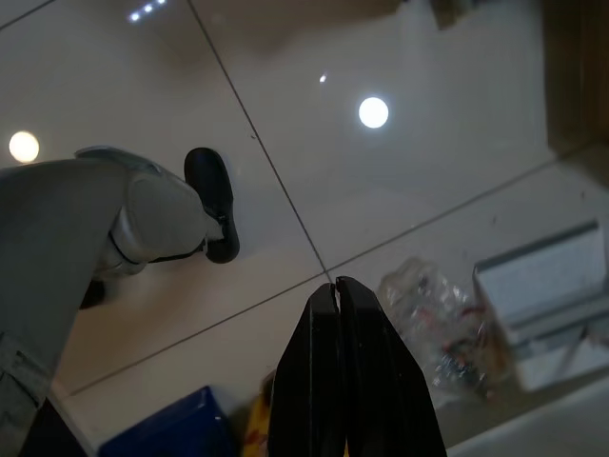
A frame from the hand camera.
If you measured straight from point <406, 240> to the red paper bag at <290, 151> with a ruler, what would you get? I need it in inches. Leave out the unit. Not in this picture
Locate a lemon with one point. Lemon not visible
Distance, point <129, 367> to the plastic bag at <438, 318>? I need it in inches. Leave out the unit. 22.5
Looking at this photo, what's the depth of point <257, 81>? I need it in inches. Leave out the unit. 24.1
